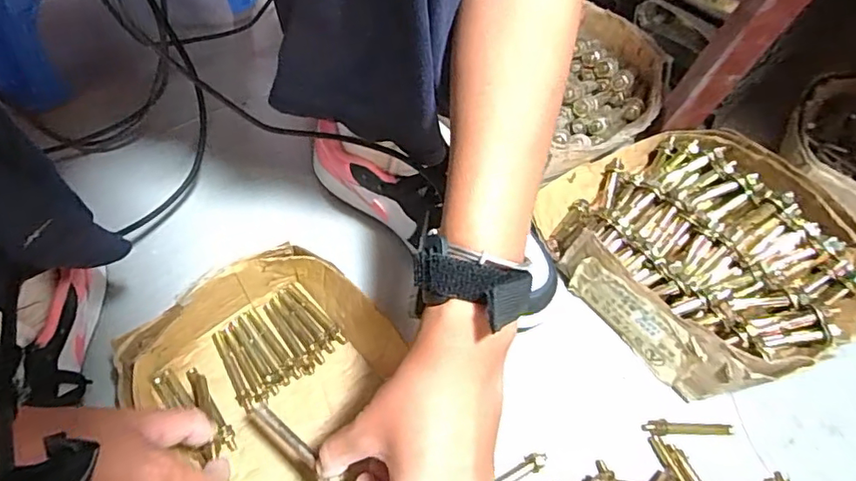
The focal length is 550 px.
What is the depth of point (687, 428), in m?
0.411
